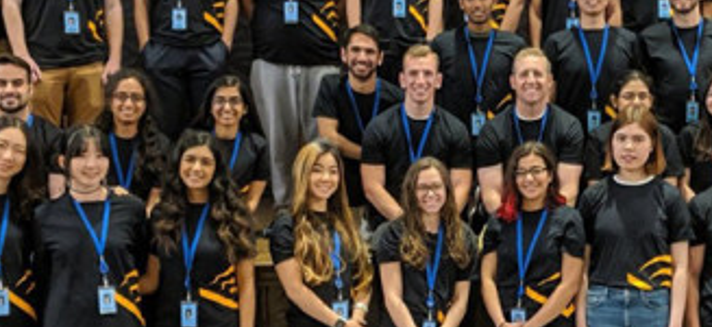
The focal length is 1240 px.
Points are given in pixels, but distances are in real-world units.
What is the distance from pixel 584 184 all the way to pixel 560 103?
386 millimetres

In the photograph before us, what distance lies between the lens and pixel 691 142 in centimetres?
503

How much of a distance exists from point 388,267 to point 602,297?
30.0 inches

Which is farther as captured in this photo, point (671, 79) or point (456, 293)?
point (671, 79)

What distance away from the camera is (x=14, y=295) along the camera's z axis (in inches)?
168

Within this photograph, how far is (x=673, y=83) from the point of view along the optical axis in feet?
17.3

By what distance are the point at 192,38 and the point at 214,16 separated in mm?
150

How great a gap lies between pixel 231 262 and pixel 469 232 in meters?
0.85

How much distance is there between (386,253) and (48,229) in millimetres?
1138

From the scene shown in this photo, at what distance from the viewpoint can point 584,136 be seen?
5225 mm

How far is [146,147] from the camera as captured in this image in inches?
191

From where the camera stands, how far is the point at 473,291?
4.57 m

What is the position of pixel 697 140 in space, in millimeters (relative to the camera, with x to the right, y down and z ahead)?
(1386, -92, 4944)

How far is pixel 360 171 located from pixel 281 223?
1.01 metres

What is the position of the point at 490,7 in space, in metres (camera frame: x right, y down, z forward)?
(0.58, -0.67, 5.33)

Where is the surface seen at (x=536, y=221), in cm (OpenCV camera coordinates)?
(64, 21, 439)

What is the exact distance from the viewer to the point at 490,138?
15.9 feet

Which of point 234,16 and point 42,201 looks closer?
point 42,201

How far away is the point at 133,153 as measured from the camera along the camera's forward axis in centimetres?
489

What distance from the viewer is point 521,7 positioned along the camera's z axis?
19.6 ft

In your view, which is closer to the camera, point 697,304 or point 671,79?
point 697,304
